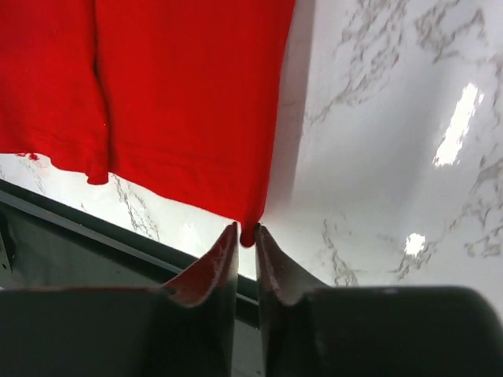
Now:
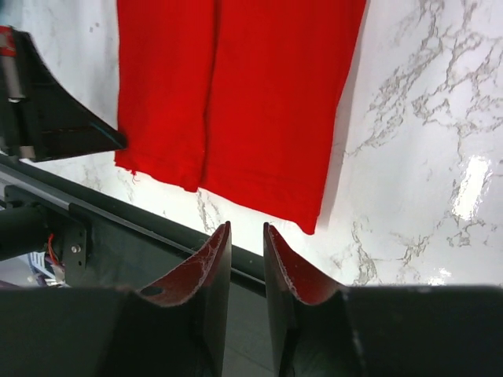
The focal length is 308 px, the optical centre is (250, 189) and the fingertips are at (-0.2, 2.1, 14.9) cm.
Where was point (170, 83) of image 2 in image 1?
[43, 20]
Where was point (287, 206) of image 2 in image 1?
[226, 199]
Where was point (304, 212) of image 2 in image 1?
[247, 208]
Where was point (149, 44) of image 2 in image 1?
out of view
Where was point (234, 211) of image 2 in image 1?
[163, 205]
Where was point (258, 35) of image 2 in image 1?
out of view
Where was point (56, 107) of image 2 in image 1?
out of view
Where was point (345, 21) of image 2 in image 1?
out of view
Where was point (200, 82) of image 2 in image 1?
[80, 16]
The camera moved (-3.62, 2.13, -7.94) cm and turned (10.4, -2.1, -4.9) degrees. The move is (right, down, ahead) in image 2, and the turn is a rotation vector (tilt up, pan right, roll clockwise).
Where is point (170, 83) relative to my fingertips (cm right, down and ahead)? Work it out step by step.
Same point in image 1: (43, 20)
Lens distortion: small
Corrected for the turn = (43, 20) rotated by (-10.4, 2.1, 4.9) degrees = (86, 75)
Parallax in x = 86 − 170 = -84 px
Pixels from centre = 86 − 250 = -164 px
Depth = (focal length × move right − pixels from centre × move ahead) / parallax = (308 × (-3.62) − (-164) × (-7.94)) / (-84) = (-1114.96 − 1302.16) / (-84) = -2417.12 / (-84) = 28.8 cm
Right of the camera = (x − centre x) × depth / focal length = (170 − 250) × 28.8 / 308 = -7.5 cm
Down from the camera = (y − centre y) × depth / focal length = (83 − 189) × 28.8 / 308 = -9.9 cm
From the fingertips = (right, down, depth) − fingertips = (-7.5, -9.9, 28.8) − (-0.2, 2.1, 14.9) = (-7.3, -12.0, 13.9) cm
Would closing now pinch that exact spot? no
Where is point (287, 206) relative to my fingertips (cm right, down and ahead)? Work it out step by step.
Same point in image 1: (226, 199)
Lens distortion: small
Corrected for the turn = (226, 199) rotated by (-10.4, 2.1, 4.9) degrees = (234, 254)
Parallax in x = 234 − 287 = -53 px
Pixels from centre = 234 − 250 = -16 px
Depth = (focal length × move right − pixels from centre × move ahead) / parallax = (308 × (-3.62) − (-16) × (-7.94)) / (-53) = (-1114.96 − 127.04) / (-53) = -1242 / (-53) = 23.4 cm
Right of the camera = (x − centre x) × depth / focal length = (287 − 250) × 23.4 / 308 = 2.8 cm
Down from the camera = (y − centre y) × depth / focal length = (206 − 189) × 23.4 / 308 = 1.3 cm
From the fingertips = (right, down, depth) − fingertips = (2.8, 1.3, 23.4) − (-0.2, 2.1, 14.9) = (3.0, -0.8, 8.5) cm
Would closing now pinch that exact spot? no
